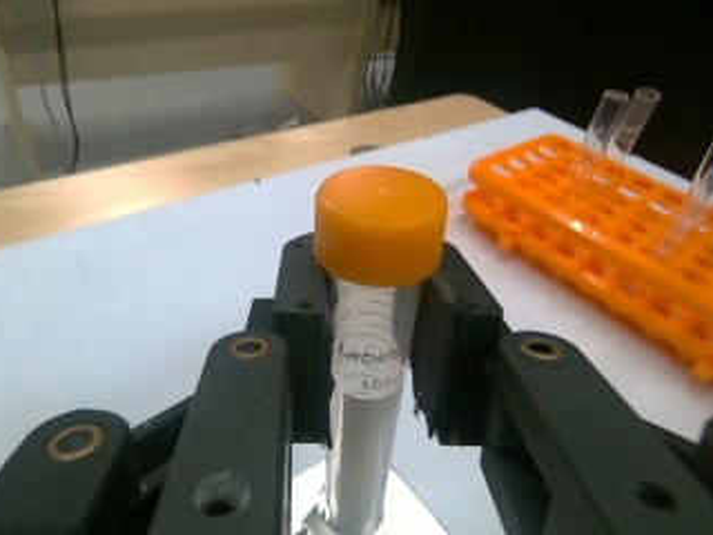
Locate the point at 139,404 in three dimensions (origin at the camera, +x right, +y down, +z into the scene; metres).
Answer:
(-0.102, 0.065, 0.219)

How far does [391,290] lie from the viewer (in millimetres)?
83

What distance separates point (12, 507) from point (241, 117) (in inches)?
81.33

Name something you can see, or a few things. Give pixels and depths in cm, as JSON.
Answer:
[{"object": "orange-capped tube", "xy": [377, 335], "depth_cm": 8.7}]

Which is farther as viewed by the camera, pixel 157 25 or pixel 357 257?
pixel 157 25

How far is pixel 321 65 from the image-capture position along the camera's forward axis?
1757 millimetres

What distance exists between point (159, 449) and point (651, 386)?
0.30m

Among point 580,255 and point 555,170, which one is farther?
point 555,170

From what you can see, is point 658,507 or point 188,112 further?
point 188,112

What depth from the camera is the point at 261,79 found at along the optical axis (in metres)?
2.27

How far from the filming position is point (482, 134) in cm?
52.5

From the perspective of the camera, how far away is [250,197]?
367mm

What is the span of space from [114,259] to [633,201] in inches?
13.93

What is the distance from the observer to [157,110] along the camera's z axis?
1.89 metres

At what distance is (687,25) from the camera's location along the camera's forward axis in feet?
3.23

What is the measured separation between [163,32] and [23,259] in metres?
1.32

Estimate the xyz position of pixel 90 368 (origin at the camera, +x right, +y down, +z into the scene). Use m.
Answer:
(-0.132, 0.050, 0.228)

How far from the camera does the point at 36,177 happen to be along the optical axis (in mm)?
1390
